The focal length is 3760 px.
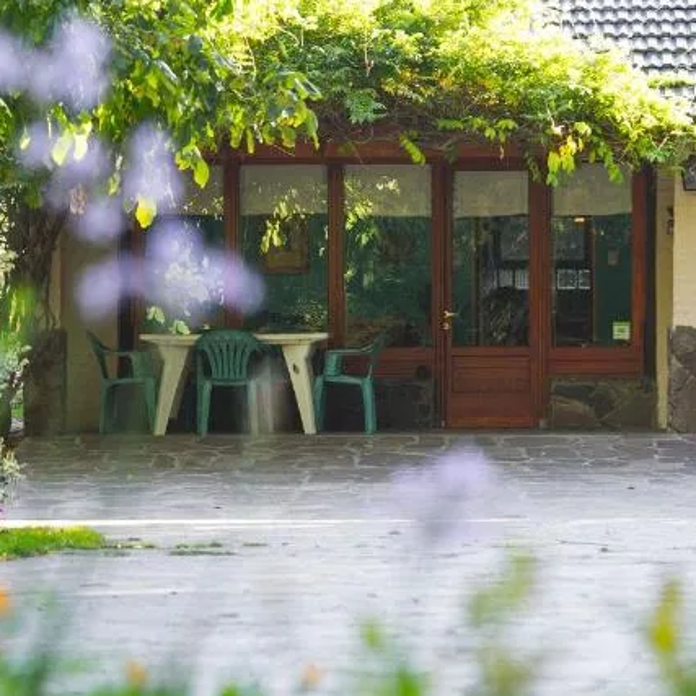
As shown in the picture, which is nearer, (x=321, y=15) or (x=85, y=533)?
(x=85, y=533)

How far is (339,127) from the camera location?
3093 cm

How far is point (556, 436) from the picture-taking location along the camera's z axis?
3162 centimetres

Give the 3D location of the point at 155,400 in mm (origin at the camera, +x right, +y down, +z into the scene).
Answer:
(-1670, 453, 32634)

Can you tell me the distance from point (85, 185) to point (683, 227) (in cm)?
505

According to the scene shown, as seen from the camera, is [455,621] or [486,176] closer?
[455,621]

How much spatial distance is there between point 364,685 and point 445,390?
30365 mm

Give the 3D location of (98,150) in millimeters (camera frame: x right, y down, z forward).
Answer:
(-1804, -1426, 27193)

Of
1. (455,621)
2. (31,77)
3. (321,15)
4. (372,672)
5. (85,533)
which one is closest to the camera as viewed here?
(372,672)

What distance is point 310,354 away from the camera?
107 ft

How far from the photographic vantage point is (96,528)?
20.3m

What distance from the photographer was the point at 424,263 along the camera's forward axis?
34178 mm

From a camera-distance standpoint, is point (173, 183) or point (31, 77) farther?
point (173, 183)

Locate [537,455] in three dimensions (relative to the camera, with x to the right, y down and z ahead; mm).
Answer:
(1457, 829, 28939)

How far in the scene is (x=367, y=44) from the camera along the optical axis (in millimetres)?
30207

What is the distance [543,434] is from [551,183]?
2.19 meters

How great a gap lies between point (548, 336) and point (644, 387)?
989 millimetres

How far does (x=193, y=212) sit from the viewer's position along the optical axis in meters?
34.3

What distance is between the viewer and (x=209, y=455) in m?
29.0

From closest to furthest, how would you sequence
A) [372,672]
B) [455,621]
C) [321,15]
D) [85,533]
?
[372,672]
[455,621]
[85,533]
[321,15]

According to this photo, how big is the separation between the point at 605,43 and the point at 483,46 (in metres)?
1.68

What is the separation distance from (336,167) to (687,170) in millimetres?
4047

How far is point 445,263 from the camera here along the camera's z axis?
33989 mm
